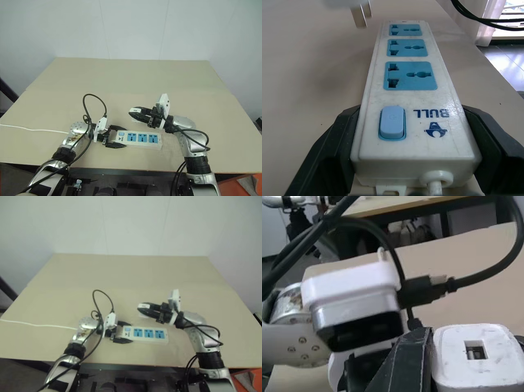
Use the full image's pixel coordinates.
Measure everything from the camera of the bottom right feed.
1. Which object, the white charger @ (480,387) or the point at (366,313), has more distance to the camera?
Looks like the point at (366,313).
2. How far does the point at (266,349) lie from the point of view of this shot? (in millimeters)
Estimated at 271 mm.
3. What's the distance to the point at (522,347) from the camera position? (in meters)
The camera is 0.081 m from the point at (522,347).
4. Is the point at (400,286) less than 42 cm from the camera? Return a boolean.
True
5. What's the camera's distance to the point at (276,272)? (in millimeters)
193 mm.
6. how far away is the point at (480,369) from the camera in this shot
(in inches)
Estimated at 2.9 in.
